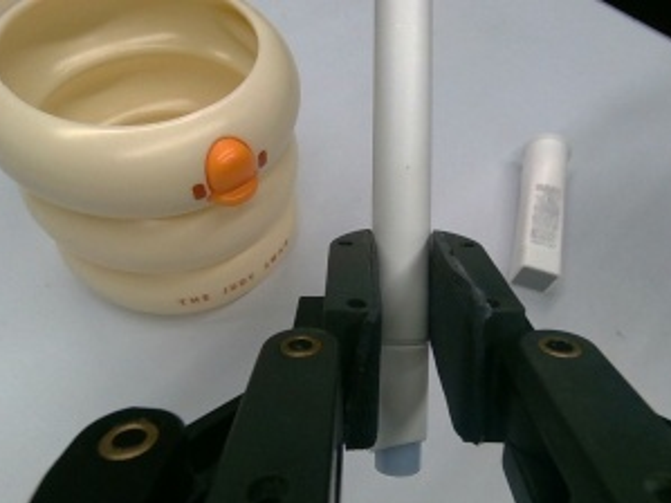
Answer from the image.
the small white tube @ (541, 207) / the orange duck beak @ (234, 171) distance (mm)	161
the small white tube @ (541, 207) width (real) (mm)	22
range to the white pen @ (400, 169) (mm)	90
